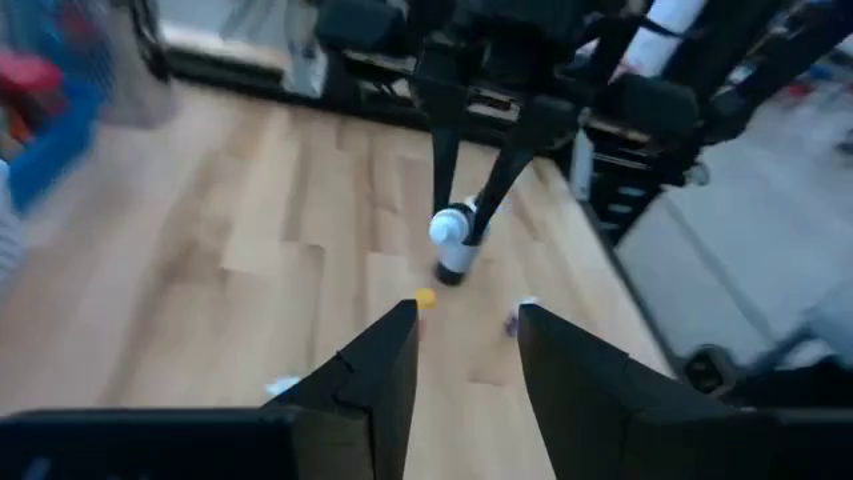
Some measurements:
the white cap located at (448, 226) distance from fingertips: 8.3 centimetres
